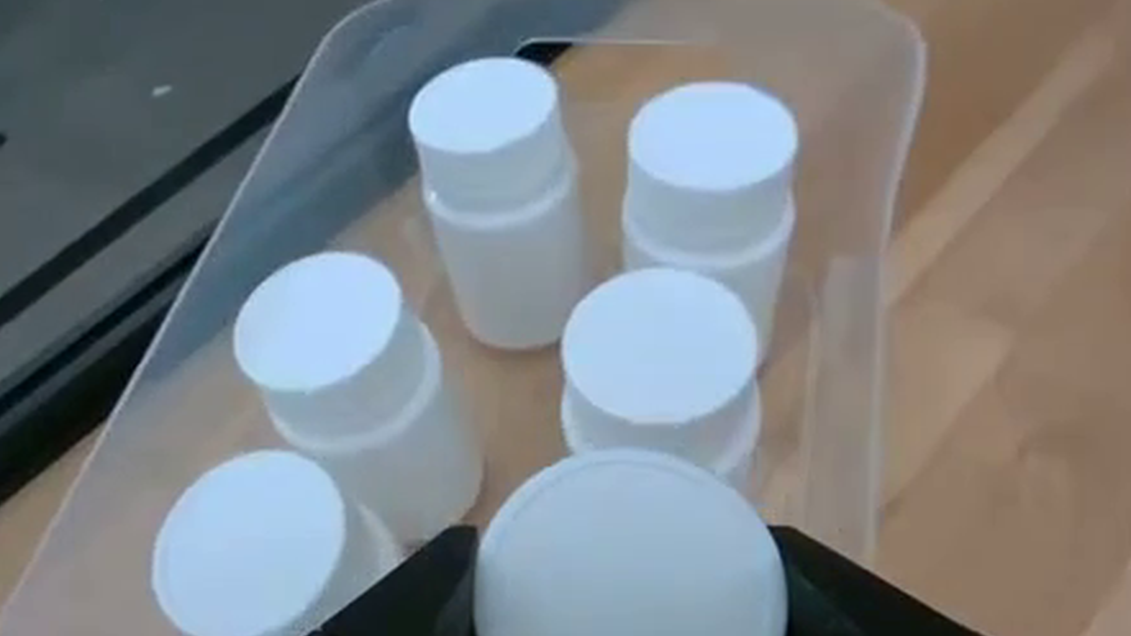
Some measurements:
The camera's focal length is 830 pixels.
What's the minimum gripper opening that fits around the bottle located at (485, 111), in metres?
about 0.035 metres

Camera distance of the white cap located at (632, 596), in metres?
about 0.090 metres

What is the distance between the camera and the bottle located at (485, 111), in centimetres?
about 18.6 centimetres

